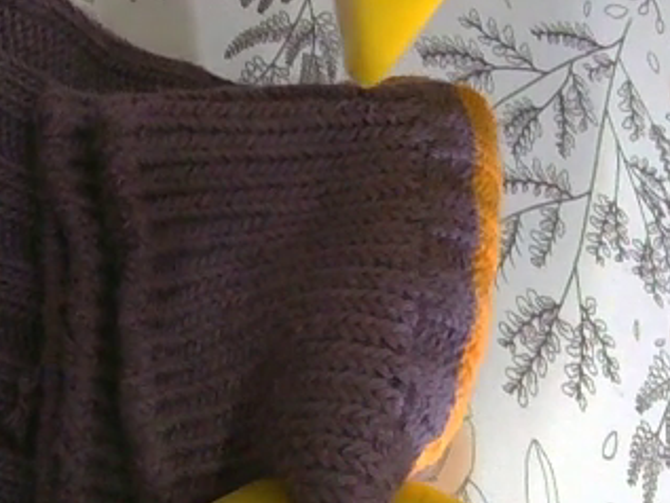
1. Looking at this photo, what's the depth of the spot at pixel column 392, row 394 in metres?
Approximately 0.085 metres.
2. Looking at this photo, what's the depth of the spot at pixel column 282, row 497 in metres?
Approximately 0.087 metres.
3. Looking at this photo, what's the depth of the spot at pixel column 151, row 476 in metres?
Approximately 0.090 metres.
